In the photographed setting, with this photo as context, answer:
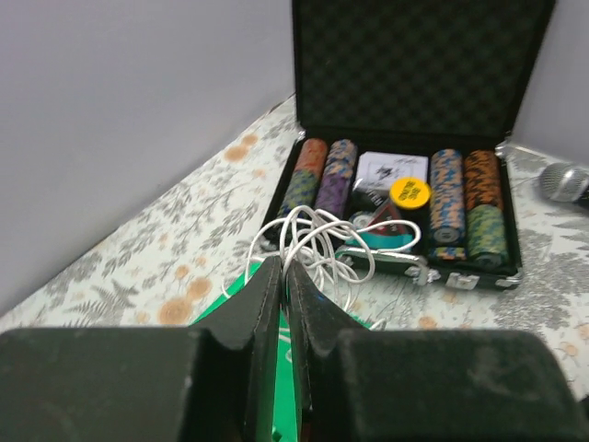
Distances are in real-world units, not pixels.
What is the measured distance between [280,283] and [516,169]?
522 millimetres

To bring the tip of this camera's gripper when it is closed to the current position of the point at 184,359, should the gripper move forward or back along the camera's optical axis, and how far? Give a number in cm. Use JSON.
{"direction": "back", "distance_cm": 11.3}

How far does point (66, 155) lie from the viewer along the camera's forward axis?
43.7 cm

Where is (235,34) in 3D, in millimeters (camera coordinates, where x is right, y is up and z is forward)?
(-80, 293, 553)

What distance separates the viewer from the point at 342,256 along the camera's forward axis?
1.330 feet

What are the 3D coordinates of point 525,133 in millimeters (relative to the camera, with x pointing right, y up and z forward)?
(379, 145, 568)

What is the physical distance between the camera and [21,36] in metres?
0.353

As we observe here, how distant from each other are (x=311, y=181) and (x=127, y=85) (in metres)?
0.268

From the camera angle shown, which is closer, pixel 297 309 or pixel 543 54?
pixel 297 309

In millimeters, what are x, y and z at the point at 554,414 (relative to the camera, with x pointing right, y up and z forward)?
(22, -16, 30)

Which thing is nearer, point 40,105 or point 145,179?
point 40,105

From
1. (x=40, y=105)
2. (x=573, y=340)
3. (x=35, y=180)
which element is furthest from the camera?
(x=35, y=180)

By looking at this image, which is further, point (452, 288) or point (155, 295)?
point (155, 295)

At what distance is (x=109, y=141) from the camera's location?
0.474 metres

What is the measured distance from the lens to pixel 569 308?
38.2 cm

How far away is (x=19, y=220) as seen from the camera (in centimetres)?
42.9

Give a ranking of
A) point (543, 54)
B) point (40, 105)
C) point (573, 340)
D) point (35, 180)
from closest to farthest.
point (573, 340) → point (40, 105) → point (35, 180) → point (543, 54)

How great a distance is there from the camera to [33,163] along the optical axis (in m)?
0.413

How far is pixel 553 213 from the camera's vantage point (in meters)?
0.461

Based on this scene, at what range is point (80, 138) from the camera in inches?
17.40

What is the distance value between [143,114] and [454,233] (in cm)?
43.0

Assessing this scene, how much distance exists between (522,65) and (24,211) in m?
0.628

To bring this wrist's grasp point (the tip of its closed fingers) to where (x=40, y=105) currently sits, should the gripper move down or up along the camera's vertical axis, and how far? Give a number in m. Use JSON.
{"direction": "up", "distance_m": 0.149}

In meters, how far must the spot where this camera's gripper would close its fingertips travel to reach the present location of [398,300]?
0.299

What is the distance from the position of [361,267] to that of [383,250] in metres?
0.046

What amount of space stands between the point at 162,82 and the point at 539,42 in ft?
1.554

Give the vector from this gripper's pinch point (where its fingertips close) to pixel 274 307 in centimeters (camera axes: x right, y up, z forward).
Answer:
(-0.2, -0.6, -4.3)
